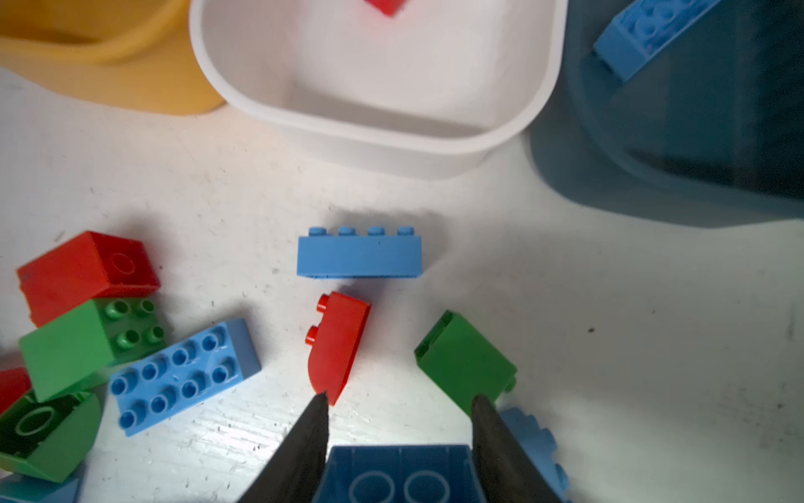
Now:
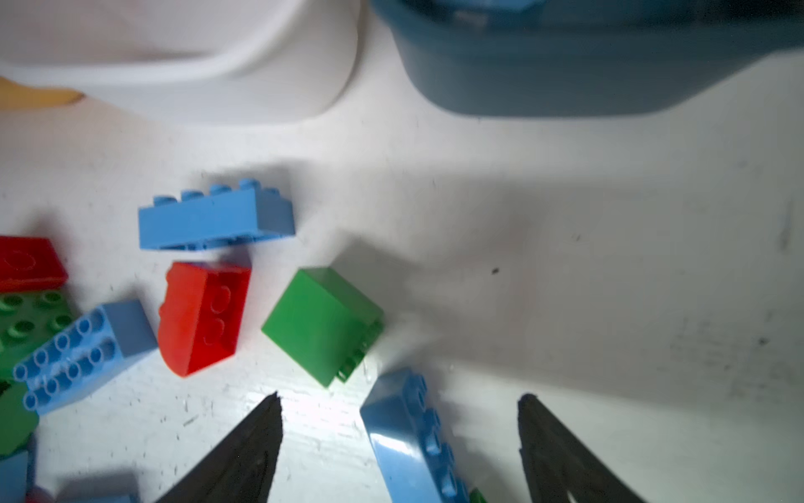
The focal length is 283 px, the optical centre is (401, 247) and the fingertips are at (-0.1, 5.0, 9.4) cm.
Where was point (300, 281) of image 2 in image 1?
[457, 324]
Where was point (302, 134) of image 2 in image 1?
[432, 190]
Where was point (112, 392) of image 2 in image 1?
[197, 414]
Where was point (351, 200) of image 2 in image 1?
[471, 253]
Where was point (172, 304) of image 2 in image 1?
[327, 332]
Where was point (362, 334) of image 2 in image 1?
[510, 375]
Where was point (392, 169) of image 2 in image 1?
[510, 233]
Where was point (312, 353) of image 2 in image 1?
[464, 389]
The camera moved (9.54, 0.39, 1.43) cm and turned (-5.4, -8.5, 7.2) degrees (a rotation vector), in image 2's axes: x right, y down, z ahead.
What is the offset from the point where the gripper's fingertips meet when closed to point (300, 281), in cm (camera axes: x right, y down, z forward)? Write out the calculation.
In image 1: (457, 324)
Lens distortion: small
With the camera's turn undone = (457, 324) rotated by (5.4, 8.5, -7.2) degrees = (509, 288)
Disparity in x = 509 − 300 = 209 px
Pixels from centre = 509 − 401 = 108 px
Depth = (focal length × move right − pixels from centre × move ahead) / disparity = (283 × 9.54 − 108 × 1.43) / 209 = (2699.82 − 154.44) / 209 = 2545.38 / 209 = 12.2 cm
Right of the camera = (x − centre x) × depth / focal length = (300 − 401) × 12.2 / 283 = -4.4 cm
Down from the camera = (y − centre y) × depth / focal length = (281 − 247) × 12.2 / 283 = 1.5 cm
From the fingertips = (right, down, depth) − fingertips = (-4.4, 1.5, 12.2) − (-0.1, 5.0, 9.4) = (-4.3, -3.5, 2.8) cm
Between the fingers? no
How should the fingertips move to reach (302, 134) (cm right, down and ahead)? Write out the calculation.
In image 1: (432, 190)
Lens distortion: small
With the camera's turn undone = (432, 190) rotated by (5.4, 8.5, -7.2) degrees = (467, 153)
Disparity in x = 467 − 302 = 165 px
Pixels from centre = 467 − 401 = 66 px
Depth = (focal length × move right − pixels from centre × move ahead) / disparity = (283 × 9.54 − 66 × 1.43) / 165 = (2699.82 − 94.38) / 165 = 2605.44 / 165 = 15.8 cm
Right of the camera ≈ -5.5 cm
Down from the camera ≈ -5.9 cm
From the fingertips = (right, down, depth) − fingertips = (-5.5, -5.9, 15.8) − (-0.1, 5.0, 9.4) = (-5.4, -10.9, 6.4) cm
Between the fingers? no
